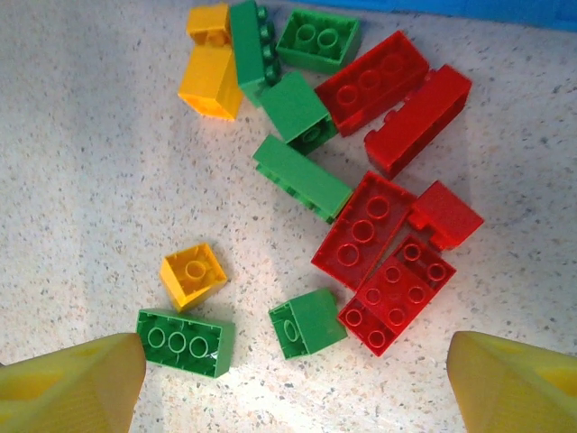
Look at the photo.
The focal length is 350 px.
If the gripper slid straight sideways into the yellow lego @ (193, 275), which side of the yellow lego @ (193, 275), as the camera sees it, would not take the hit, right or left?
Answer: left
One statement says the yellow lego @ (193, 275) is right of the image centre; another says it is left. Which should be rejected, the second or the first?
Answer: the first
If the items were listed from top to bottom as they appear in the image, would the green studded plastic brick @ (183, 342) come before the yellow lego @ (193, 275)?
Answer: no
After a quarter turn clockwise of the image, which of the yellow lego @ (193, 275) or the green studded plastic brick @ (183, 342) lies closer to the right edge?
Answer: the yellow lego
